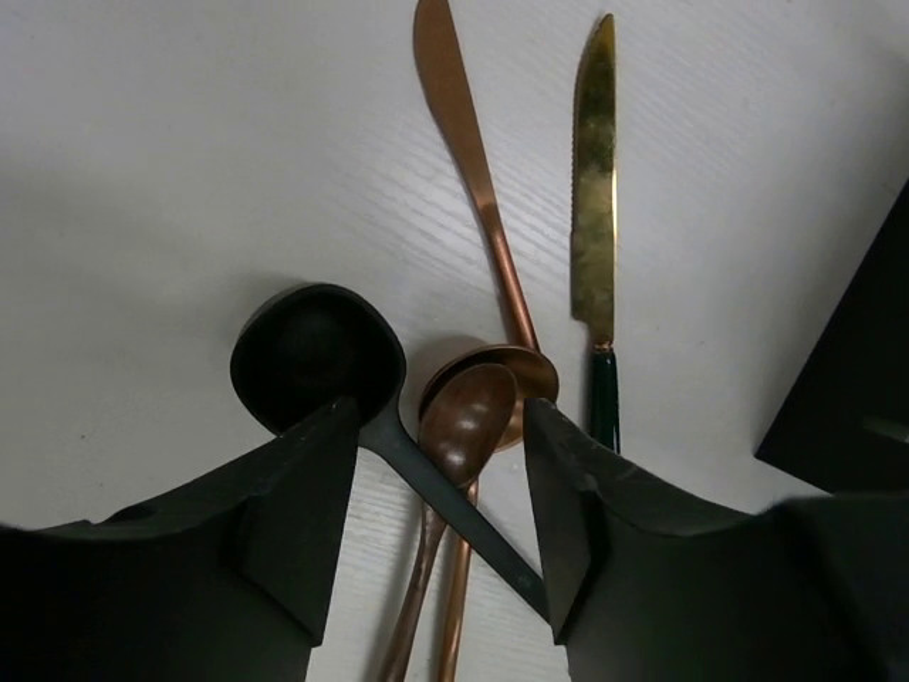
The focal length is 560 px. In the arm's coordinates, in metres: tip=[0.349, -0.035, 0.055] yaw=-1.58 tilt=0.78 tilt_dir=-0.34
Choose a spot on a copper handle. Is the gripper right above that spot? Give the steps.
Copper handle: pixel (433, 526)
Going straight down, the gripper lands at: (402, 376)
Offset right in the picture ≈ 0.008 m
Offset up in the picture ≈ -0.053 m
Picture right, in the arm's axes = (cos(yaw), sin(yaw)) = (cos(-1.58), sin(-1.58)) = (-0.009, -1.000)
Picture up, in the arm's axes = (-sin(yaw), cos(yaw)) = (1.000, -0.009)
Move = offset right × picture right + offset up × picture up = 0.008 × (-0.009, -1.000) + (-0.053) × (1.000, -0.009) = (-0.053, -0.008) m
New position = tip + move = (0.349, -0.035) + (-0.053, -0.008) = (0.296, -0.043) m
Distance to move = √((-0.053)² + (-0.008)²) = 0.054 m
Lined up (within 0.02 m)? 0.054 ≥ 0.02, so no
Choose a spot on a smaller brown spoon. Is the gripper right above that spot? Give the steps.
Smaller brown spoon: pixel (465, 419)
Going straight down, the gripper lands at: (402, 376)
Offset right in the picture ≈ 0.015 m
Offset up in the picture ≈ -0.011 m
Picture right, in the arm's axes = (cos(yaw), sin(yaw)) = (cos(-1.58), sin(-1.58)) = (-0.009, -1.000)
Picture up, in the arm's axes = (-sin(yaw), cos(yaw)) = (1.000, -0.009)
Move = offset right × picture right + offset up × picture up = 0.015 × (-0.009, -1.000) + (-0.011) × (1.000, -0.009) = (-0.011, -0.015) m
New position = tip + move = (0.349, -0.035) + (-0.011, -0.015) = (0.338, -0.050) m
Distance to move = √((-0.011)² + (-0.015)²) = 0.019 m
Lined up (within 0.02 m)? 0.019 < 0.02, so yes
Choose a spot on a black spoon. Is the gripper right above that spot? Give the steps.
Black spoon: pixel (317, 347)
Going straight down, the gripper lands at: (402, 376)
Offset right in the picture ≈ -0.029 m
Offset up in the picture ≈ 0.015 m
Picture right, in the arm's axes = (cos(yaw), sin(yaw)) = (cos(-1.58), sin(-1.58)) = (-0.009, -1.000)
Picture up, in the arm's axes = (-sin(yaw), cos(yaw)) = (1.000, -0.009)
Move = offset right × picture right + offset up × picture up = -0.029 × (-0.009, -1.000) + 0.015 × (1.000, -0.009) = (0.015, 0.029) m
New position = tip + move = (0.349, -0.035) + (0.015, 0.029) = (0.364, -0.006) m
Distance to move = √(0.015² + 0.029²) = 0.033 m
Lined up (within 0.02 m)? 0.033 ≥ 0.02, so no
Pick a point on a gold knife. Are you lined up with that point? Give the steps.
Gold knife: pixel (594, 233)
Going straight down, the gripper lands at: (402, 376)
Offset right in the picture ≈ 0.071 m
Offset up in the picture ≈ 0.049 m
Picture right, in the arm's axes = (cos(yaw), sin(yaw)) = (cos(-1.58), sin(-1.58)) = (-0.009, -1.000)
Picture up, in the arm's axes = (-sin(yaw), cos(yaw)) = (1.000, -0.009)
Move = offset right × picture right + offset up × picture up = 0.071 × (-0.009, -1.000) + 0.049 × (1.000, -0.009) = (0.048, -0.071) m
New position = tip + move = (0.349, -0.035) + (0.048, -0.071) = (0.397, -0.106) m
Distance to move = √(0.048² + (-0.071)²) = 0.086 m
Lined up (within 0.02 m)? 0.086 ≥ 0.02, so no
